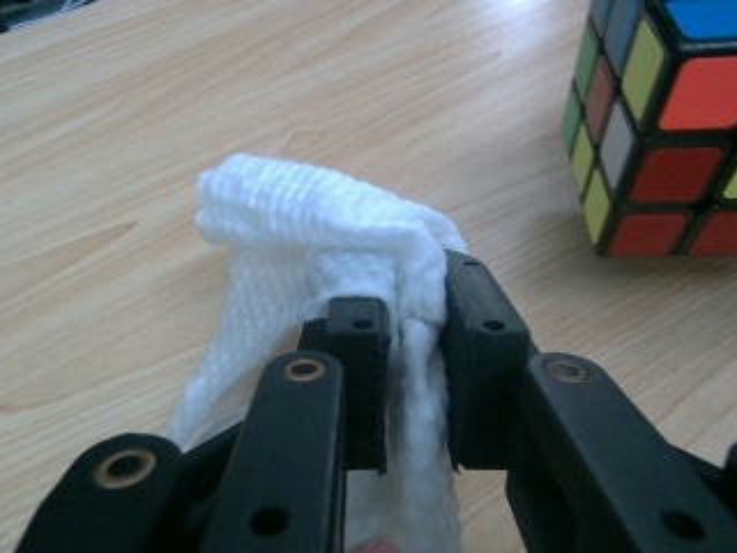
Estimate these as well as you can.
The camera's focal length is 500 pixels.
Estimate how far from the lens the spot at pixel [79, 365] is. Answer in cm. 15.4 cm
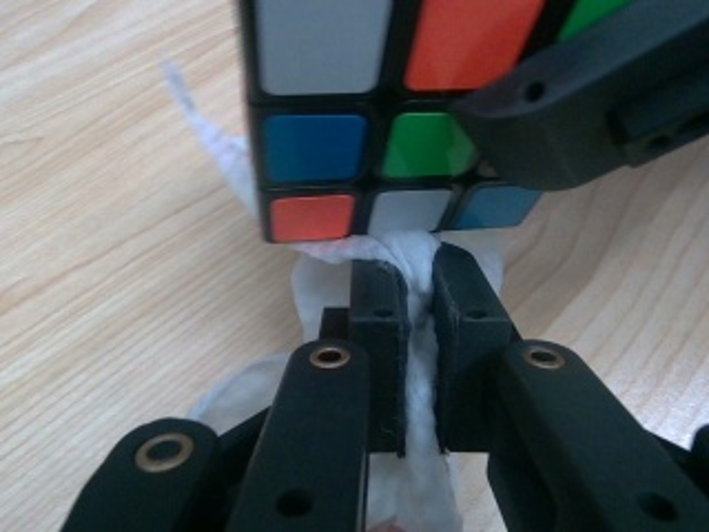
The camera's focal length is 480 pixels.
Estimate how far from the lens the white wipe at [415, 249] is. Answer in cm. 9.1 cm
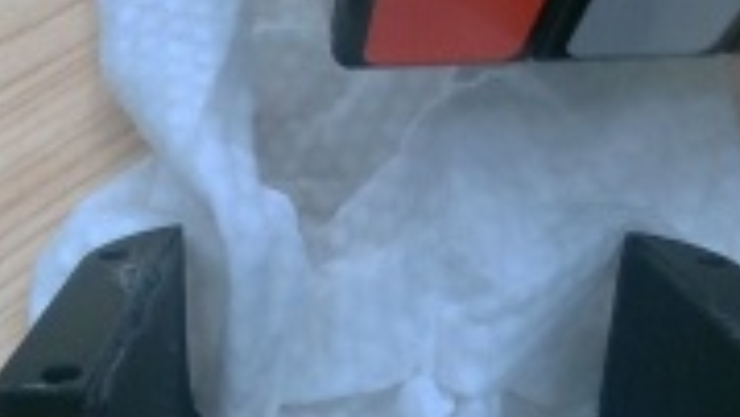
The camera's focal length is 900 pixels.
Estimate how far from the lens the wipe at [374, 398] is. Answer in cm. 8.5 cm
